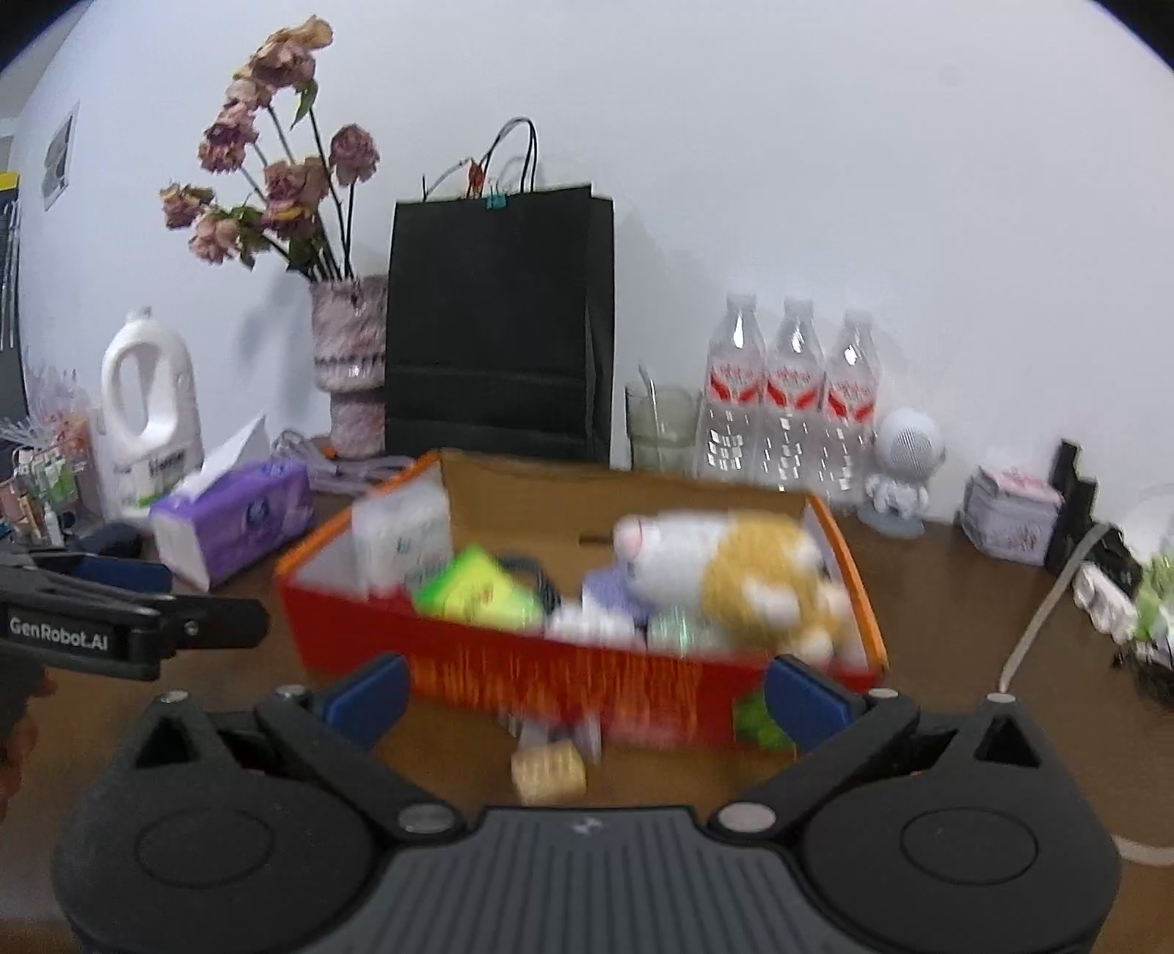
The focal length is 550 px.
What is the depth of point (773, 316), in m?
0.551
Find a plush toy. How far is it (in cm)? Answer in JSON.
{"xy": [748, 571], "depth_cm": 24.9}
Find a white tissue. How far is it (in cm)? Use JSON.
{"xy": [246, 445], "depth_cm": 40.9}
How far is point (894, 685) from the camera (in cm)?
31.2
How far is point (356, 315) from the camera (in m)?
0.594
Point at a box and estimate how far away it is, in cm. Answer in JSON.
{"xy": [556, 514], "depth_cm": 47.2}
